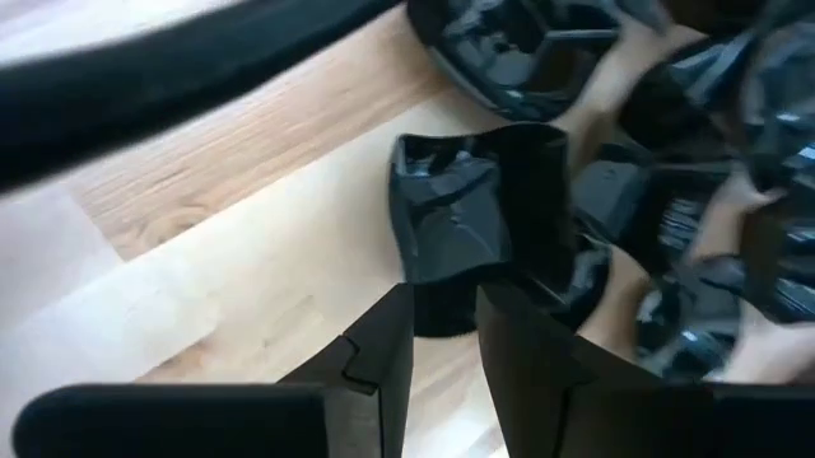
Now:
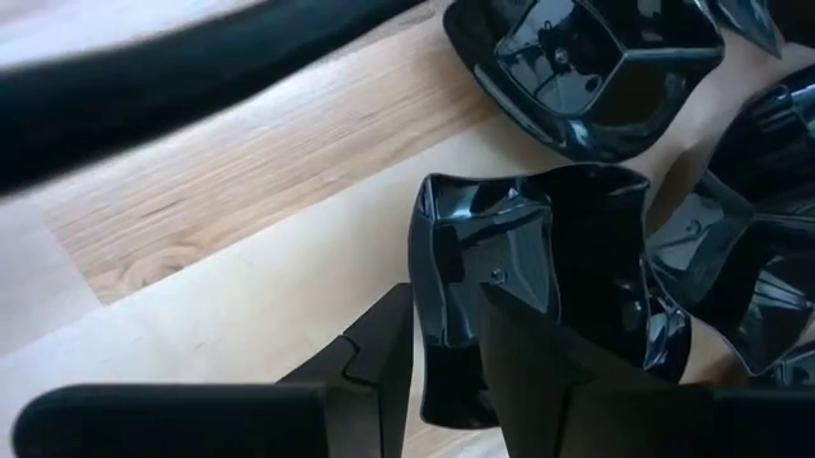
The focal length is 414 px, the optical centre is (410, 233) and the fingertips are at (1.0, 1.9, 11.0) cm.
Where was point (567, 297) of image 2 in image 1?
[514, 240]
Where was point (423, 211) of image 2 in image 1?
[396, 168]
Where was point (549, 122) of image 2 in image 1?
[492, 91]
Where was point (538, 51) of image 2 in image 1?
[481, 32]
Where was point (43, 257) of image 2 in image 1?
[69, 222]
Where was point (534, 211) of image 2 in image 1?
[484, 169]
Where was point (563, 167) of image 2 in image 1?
[505, 126]
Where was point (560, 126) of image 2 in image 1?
[501, 94]
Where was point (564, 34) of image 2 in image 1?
[502, 18]
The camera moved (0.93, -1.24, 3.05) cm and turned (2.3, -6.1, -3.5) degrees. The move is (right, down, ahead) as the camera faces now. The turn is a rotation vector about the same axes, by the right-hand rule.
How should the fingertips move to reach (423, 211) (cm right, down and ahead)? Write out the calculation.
Match in image 1: (396, 168)
Lens distortion: small
Corrected for the turn = (396, 168) rotated by (-2.3, 6.1, 3.5) degrees = (444, 185)
Shift in y = 185 - 211 = -26 px
Pixels from centre = 185 - 233 = -48 px
Depth = (focal length * move down - pixels from centre * move ahead) / shift = (414 * (-1.24) - (-48) * 3.05) / (-26) = (-513.36 - (-146.4)) / (-26) = -366.96 / (-26) = 14.1 cm
Right of the camera = (x - centre x) * depth / focal length = (423 - 410) * 14.1 / 414 = 0.4 cm
Down from the camera = (y - centre y) * depth / focal length = (211 - 233) * 14.1 / 414 = -0.7 cm
Offset = (right, down, depth) - fingertips = (0.4, -0.7, 14.1) - (1.0, 1.9, 11.0) = (-0.6, -2.6, 3.1) cm
Between the fingers? no
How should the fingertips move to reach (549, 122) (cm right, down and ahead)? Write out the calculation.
Match in image 1: (492, 91)
Lens distortion: small
Corrected for the turn = (492, 91) rotated by (-2.3, 6.1, 3.5) degrees = (546, 112)
Shift in y = 112 - 122 = -10 px
Pixels from centre = 112 - 233 = -121 px
Depth = (focal length * move down - pixels from centre * move ahead) / shift = (414 * (-1.24) - (-121) * 3.05) / (-10) = (-513.36 - (-369.05)) / (-10) = -144.31 / (-10) = 14.4 cm
Right of the camera = (x - centre x) * depth / focal length = (549 - 410) * 14.4 / 414 = 4.8 cm
Down from the camera = (y - centre y) * depth / focal length = (122 - 233) * 14.4 / 414 = -3.9 cm
Offset = (right, down, depth) - fingertips = (4.8, -3.9, 14.4) - (1.0, 1.9, 11.0) = (3.8, -5.8, 3.4) cm
Between the fingers? no
